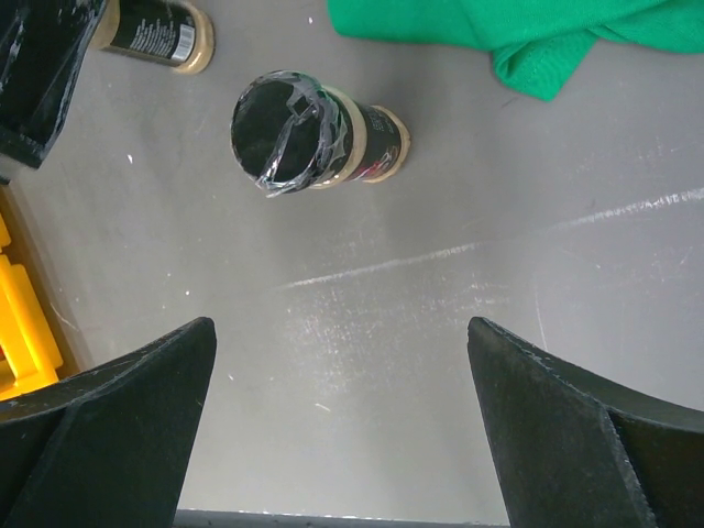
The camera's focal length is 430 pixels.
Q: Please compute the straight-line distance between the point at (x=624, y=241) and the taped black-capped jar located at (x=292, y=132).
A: 16.8 cm
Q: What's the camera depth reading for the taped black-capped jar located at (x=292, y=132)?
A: 14.4 cm
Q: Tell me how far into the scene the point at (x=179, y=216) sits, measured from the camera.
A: 31.0 cm
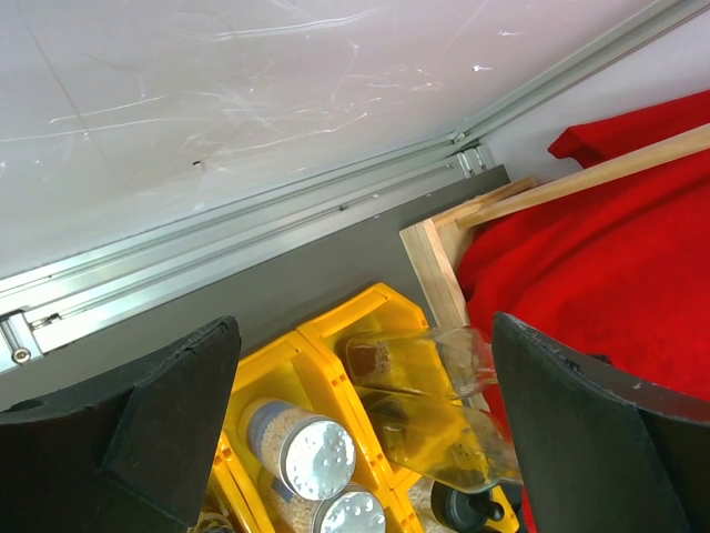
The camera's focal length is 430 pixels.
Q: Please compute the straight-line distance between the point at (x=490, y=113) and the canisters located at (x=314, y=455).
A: 54.4 cm
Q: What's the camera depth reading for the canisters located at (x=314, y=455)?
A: 31.7 cm
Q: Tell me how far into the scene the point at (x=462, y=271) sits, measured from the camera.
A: 57.3 cm
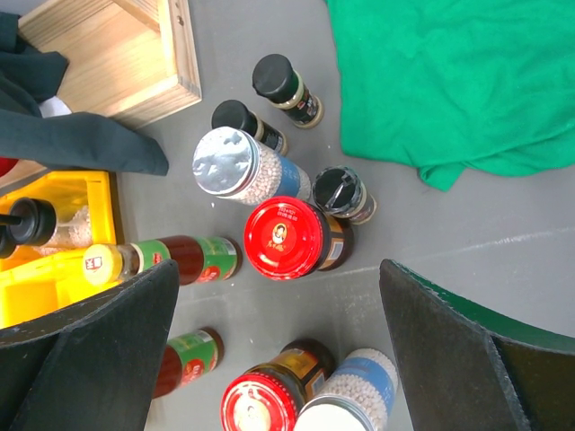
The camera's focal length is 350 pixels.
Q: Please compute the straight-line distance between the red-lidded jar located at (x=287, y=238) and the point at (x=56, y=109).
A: 52.3 cm
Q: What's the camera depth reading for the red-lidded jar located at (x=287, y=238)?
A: 27.3 cm
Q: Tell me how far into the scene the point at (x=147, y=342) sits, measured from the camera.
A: 11.6 cm
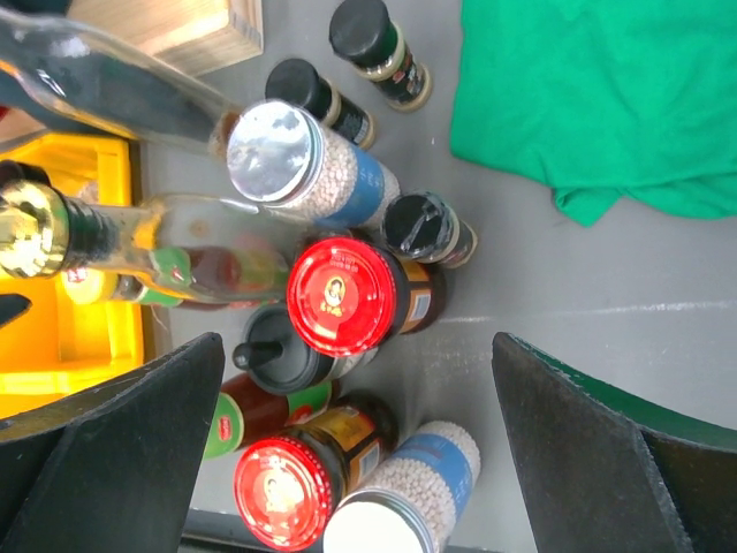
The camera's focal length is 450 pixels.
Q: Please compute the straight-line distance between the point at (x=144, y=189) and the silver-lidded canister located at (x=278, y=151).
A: 31.9 cm
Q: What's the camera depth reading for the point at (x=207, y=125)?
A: 36.6 cm
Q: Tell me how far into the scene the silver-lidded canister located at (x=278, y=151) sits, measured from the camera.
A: 24.8 cm
